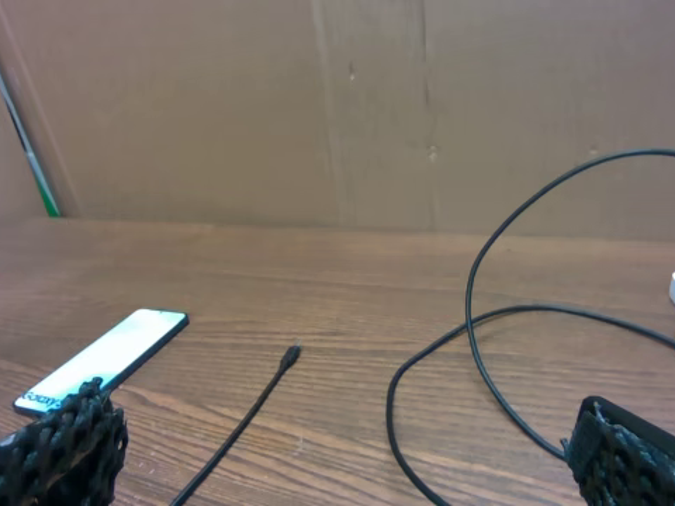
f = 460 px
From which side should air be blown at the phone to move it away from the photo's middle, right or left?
right
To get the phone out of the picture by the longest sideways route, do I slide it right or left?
right
